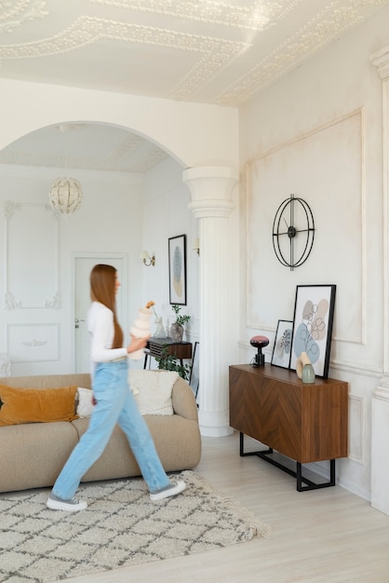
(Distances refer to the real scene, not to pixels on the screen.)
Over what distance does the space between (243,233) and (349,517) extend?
9.75 ft

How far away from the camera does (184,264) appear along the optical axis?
7.29 meters

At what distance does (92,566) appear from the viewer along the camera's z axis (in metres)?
2.89

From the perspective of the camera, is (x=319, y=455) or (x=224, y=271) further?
(x=224, y=271)

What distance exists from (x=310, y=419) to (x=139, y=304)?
215 inches

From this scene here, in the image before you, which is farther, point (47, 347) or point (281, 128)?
point (47, 347)

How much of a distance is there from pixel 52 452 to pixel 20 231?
16.8 feet

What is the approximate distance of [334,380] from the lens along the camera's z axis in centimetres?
413

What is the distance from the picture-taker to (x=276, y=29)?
13.3ft

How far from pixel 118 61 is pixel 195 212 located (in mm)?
1670

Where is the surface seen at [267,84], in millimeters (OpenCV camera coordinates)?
(661, -1872, 5148)

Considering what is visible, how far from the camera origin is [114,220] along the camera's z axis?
8.93 meters

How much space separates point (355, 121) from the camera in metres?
4.03

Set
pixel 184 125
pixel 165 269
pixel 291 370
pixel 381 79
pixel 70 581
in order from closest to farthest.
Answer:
pixel 70 581 → pixel 381 79 → pixel 291 370 → pixel 184 125 → pixel 165 269

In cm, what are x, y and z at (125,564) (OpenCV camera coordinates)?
(-36, 140, 293)

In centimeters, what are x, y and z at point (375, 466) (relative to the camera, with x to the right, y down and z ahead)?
(117, 113, 369)

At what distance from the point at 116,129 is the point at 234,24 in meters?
3.10

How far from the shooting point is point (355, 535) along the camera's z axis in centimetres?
331

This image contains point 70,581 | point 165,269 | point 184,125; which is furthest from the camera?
point 165,269

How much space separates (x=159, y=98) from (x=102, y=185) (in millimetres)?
3603

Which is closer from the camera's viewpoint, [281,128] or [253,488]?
[253,488]

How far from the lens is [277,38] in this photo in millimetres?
4203

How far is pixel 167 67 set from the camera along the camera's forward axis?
4707 mm
